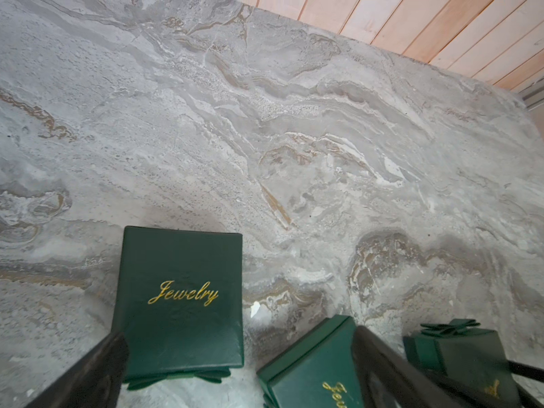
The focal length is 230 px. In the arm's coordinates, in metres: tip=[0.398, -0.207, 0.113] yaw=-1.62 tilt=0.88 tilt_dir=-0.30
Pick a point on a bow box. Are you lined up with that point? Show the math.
Bow box: at (179, 300)
Going straight down, the gripper lands at: (212, 325)
Offset right in the image ~ -0.022 m
Offset up in the image ~ 0.014 m
Image right, in the arm's axes = (cos(yaw), sin(yaw)) = (cos(-1.62), sin(-1.62)) = (-0.049, -0.999)
Image up, in the arm's axes = (-sin(yaw), cos(yaw)) = (0.999, -0.049)
Move = offset right * image right + offset up * image up = -0.022 * (-0.049, -0.999) + 0.014 * (0.999, -0.049) = (0.015, 0.021) m
Target = tip + move = (0.398, -0.207) + (0.015, 0.021) = (0.413, -0.186) m
Length of the move = sqrt(0.015**2 + 0.021**2) = 0.026 m
Lined up (within 0.02 m)? 0.026 >= 0.02, so no
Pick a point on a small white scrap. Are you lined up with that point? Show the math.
Small white scrap: at (254, 308)
Going straight down, the gripper lands at: (212, 325)
Offset right in the image ~ 0.043 m
Offset up in the image ~ 0.008 m
Image right, in the arm's axes = (cos(yaw), sin(yaw)) = (cos(-1.62), sin(-1.62)) = (-0.049, -0.999)
Image up, in the arm's axes = (-sin(yaw), cos(yaw)) = (0.999, -0.049)
Move = offset right * image right + offset up * image up = 0.043 * (-0.049, -0.999) + 0.008 * (0.999, -0.049) = (0.006, -0.043) m
Target = tip + move = (0.398, -0.207) + (0.006, -0.043) = (0.404, -0.250) m
Length of the move = sqrt(0.006**2 + (-0.043)**2) = 0.043 m
Lined up (within 0.02 m)? 0.043 >= 0.02, so no
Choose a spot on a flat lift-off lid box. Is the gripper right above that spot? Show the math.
Flat lift-off lid box: at (306, 363)
Going straight down, the gripper lands at: (212, 325)
Offset right in the image ~ 0.068 m
Offset up in the image ~ -0.025 m
Image right, in the arm's axes = (cos(yaw), sin(yaw)) = (cos(-1.62), sin(-1.62)) = (-0.049, -0.999)
Image up, in the arm's axes = (-sin(yaw), cos(yaw)) = (0.999, -0.049)
Move = offset right * image right + offset up * image up = 0.068 * (-0.049, -0.999) + (-0.025) * (0.999, -0.049) = (-0.028, -0.067) m
Target = tip + move = (0.398, -0.207) + (-0.028, -0.067) = (0.370, -0.274) m
Length of the move = sqrt((-0.028)**2 + (-0.067)**2) = 0.073 m
Lined up (within 0.02 m)? 0.073 >= 0.02, so no
